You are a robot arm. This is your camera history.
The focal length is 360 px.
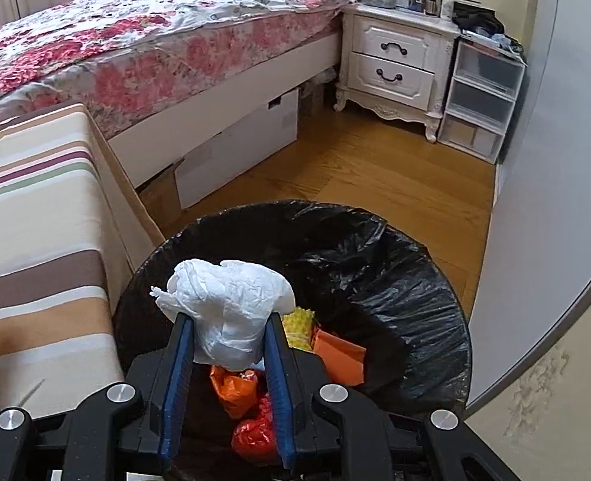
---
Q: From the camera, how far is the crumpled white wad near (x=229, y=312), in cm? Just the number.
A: 11.4
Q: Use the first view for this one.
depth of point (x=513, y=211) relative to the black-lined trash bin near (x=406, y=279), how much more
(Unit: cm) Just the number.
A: 60.8
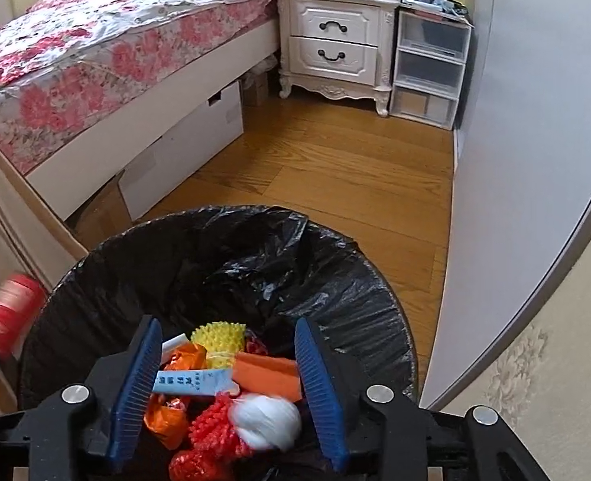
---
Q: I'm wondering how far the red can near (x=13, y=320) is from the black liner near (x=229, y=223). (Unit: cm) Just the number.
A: 19.8
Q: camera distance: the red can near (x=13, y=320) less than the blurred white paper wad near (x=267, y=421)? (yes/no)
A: Yes
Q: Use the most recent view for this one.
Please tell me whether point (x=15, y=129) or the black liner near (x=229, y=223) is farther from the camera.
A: point (x=15, y=129)
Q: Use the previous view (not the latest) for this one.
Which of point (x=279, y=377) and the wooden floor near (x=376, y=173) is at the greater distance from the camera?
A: wooden floor near (x=376, y=173)
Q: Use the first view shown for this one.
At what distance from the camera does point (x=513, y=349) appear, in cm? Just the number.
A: 49.5
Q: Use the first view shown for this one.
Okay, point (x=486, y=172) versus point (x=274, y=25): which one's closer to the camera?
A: point (x=274, y=25)
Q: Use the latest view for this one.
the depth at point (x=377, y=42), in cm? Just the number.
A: 138.1
